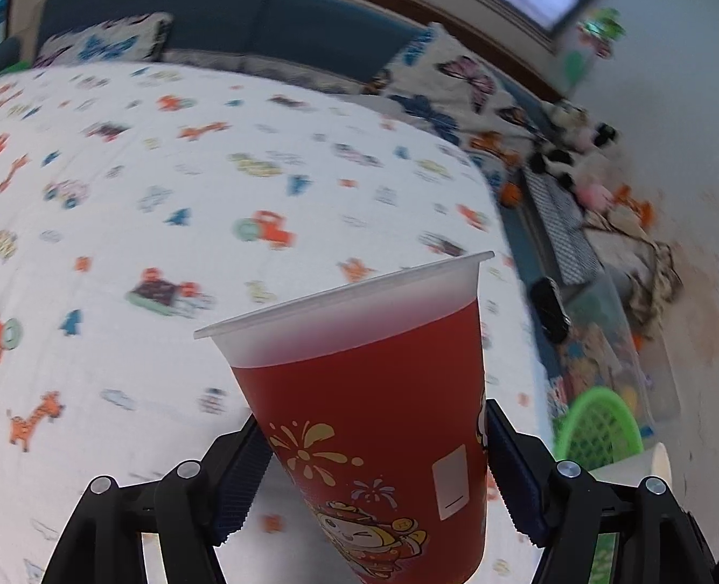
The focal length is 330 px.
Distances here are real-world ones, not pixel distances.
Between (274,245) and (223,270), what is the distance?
45 mm

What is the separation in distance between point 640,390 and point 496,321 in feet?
1.749

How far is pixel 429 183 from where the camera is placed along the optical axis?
0.373 metres

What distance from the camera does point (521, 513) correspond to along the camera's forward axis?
64mm

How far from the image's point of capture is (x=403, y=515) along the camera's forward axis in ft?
0.235

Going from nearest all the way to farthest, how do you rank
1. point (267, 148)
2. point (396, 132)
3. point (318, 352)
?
1. point (318, 352)
2. point (267, 148)
3. point (396, 132)

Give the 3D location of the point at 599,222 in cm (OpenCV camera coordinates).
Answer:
(76.0, -24.0, 84.2)

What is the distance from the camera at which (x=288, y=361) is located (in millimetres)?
68

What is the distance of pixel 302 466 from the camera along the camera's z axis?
77 mm

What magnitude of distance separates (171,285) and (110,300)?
45mm

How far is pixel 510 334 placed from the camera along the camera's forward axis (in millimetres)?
297

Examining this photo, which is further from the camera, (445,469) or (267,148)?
(267,148)

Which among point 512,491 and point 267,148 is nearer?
point 512,491

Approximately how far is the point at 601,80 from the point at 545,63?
0.546 meters

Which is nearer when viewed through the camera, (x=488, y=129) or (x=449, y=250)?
(x=449, y=250)

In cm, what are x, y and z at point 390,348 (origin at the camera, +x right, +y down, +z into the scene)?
(0.6, 1.1, 6.6)

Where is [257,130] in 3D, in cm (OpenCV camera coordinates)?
(-10.6, -16.9, 30.4)

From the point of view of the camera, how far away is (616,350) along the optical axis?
60.2 cm

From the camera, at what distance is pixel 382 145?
1.239 feet

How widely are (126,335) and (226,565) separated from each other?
5.72 inches

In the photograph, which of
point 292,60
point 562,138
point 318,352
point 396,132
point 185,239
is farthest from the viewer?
point 562,138

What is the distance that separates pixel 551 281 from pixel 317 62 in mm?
996

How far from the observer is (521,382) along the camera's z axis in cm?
27.1
